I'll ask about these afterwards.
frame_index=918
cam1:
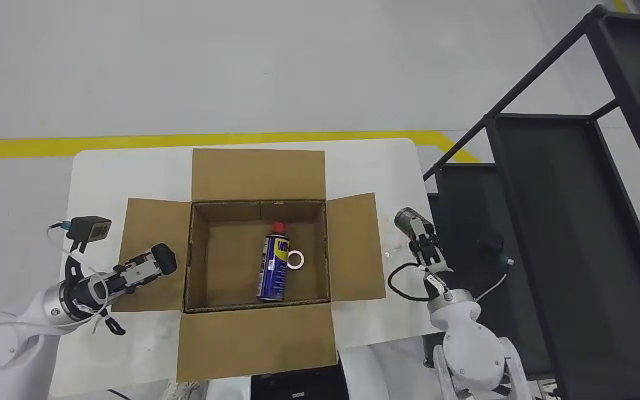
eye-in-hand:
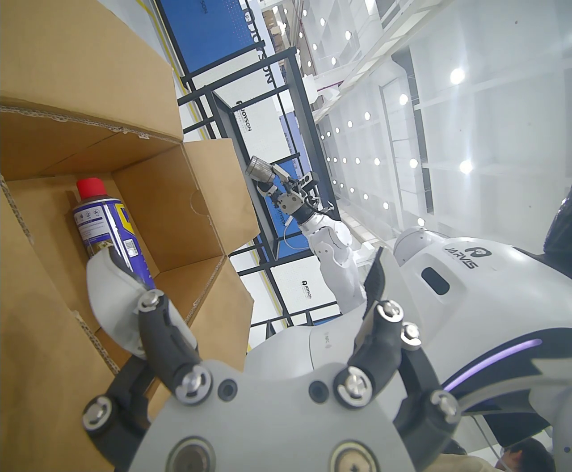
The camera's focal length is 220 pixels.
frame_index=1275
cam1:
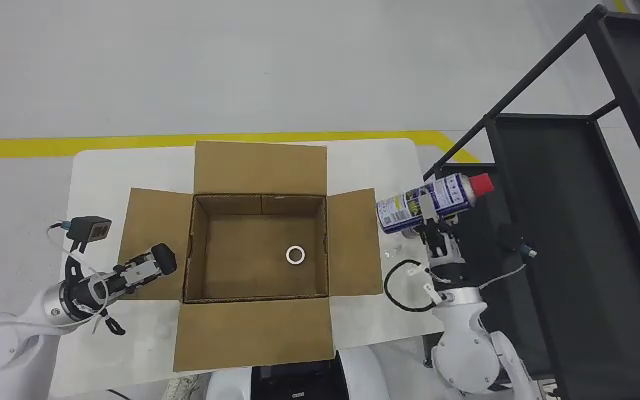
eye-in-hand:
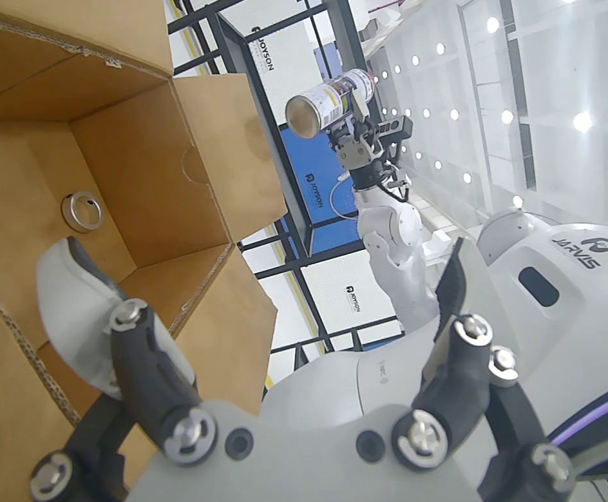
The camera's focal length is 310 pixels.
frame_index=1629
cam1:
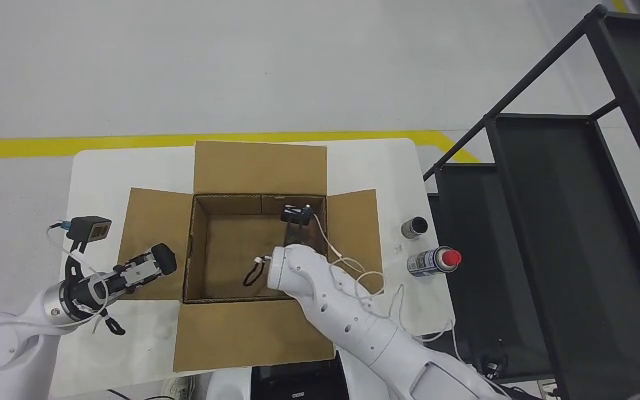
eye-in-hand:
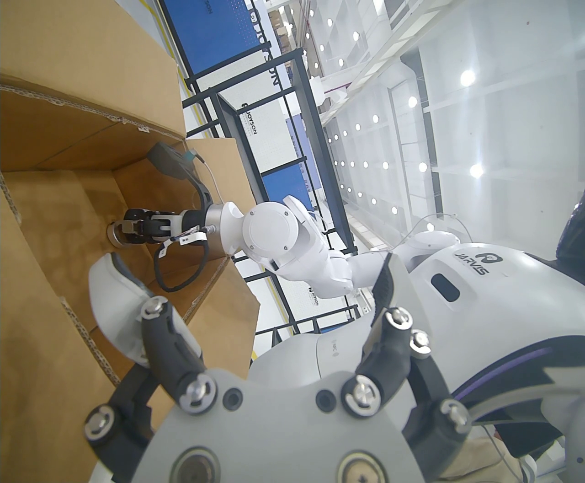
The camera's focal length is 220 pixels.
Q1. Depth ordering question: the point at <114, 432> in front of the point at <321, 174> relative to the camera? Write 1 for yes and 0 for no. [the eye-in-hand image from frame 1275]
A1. 1

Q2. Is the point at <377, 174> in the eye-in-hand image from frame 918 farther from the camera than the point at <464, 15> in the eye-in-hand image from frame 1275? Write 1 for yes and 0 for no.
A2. 1

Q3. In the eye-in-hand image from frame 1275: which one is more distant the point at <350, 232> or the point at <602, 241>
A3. point at <350, 232>

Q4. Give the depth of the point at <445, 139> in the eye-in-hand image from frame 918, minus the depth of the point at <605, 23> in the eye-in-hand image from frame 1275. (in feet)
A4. 3.0

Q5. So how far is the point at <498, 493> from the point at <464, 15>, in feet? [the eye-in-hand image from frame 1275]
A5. 21.8

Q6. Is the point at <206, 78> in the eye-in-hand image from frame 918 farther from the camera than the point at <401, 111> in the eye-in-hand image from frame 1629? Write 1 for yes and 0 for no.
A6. 0

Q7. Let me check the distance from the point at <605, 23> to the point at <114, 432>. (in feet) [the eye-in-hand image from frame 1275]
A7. 19.5

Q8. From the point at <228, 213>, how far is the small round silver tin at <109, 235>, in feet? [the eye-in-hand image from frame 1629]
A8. 0.7

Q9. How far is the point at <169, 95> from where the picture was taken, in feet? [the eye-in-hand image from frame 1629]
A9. 1.1

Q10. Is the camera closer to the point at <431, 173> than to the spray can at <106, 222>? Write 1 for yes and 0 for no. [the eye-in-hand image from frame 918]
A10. 0

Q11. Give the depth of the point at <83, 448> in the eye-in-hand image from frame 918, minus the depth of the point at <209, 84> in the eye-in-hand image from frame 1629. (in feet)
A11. -8.4

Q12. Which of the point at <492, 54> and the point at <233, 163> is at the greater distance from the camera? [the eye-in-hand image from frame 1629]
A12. point at <492, 54>

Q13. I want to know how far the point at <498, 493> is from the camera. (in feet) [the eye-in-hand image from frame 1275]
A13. 0.2

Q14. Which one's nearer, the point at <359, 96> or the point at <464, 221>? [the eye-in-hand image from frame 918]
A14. point at <464, 221>

